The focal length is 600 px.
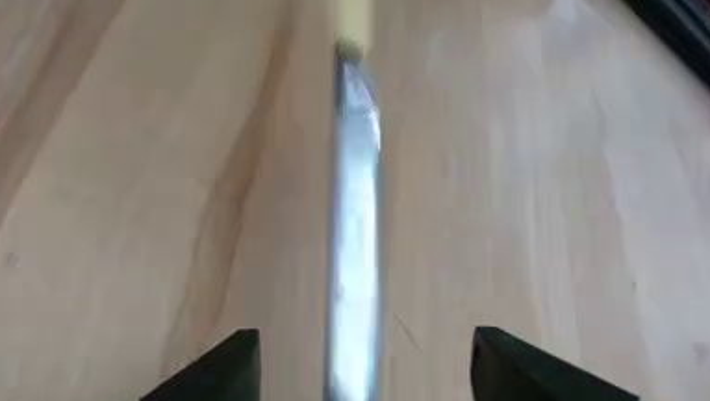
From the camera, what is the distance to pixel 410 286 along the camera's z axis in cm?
17.3

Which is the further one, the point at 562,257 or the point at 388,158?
the point at 562,257

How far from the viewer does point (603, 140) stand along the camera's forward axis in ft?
1.086

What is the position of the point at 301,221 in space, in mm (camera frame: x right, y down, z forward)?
(-14, 6, 157)

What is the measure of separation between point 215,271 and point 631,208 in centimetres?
24.8

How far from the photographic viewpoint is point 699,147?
451mm

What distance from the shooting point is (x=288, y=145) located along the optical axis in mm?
167

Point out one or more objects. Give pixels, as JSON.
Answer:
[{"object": "steel blade", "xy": [349, 320]}]

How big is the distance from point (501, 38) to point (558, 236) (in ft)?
0.357

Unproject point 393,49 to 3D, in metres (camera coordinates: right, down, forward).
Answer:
(0.014, -0.056, 0.231)

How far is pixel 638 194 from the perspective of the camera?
32.8 centimetres

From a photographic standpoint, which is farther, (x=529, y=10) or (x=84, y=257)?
(x=529, y=10)

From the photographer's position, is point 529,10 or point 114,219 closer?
point 114,219

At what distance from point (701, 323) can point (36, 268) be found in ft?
1.011

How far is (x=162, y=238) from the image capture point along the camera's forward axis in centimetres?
12.7

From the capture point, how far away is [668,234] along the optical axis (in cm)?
33.1

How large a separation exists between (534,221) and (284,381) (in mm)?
144

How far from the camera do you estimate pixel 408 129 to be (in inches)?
8.32
